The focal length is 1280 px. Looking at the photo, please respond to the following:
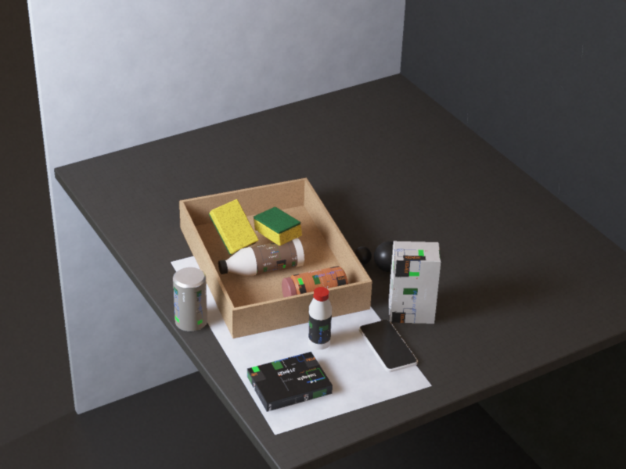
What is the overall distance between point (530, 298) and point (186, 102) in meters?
1.008

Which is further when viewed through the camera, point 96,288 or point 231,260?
point 96,288

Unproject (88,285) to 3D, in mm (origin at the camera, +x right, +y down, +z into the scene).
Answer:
(-582, 133, 3330)

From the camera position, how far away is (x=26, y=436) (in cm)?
348.6

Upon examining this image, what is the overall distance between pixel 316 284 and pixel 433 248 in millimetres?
255

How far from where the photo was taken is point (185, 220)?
282.4 centimetres

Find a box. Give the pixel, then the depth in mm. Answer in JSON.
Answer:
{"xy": [414, 282], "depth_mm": 2586}

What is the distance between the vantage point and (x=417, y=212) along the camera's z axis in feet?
9.744

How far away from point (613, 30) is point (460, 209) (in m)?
0.553

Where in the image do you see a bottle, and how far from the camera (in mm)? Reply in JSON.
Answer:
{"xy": [264, 259], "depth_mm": 2725}

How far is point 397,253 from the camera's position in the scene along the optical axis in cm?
257.1

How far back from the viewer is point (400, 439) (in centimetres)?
351.3

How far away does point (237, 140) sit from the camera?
3.199 m

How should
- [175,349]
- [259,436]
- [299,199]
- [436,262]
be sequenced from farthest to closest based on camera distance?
[175,349] > [299,199] > [436,262] > [259,436]

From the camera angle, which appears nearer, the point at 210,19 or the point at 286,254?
the point at 286,254

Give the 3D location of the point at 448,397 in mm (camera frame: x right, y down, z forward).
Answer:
(262, 315, 2476)

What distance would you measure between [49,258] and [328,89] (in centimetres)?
123.6

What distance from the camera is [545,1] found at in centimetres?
286.1

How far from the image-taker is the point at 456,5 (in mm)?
3169
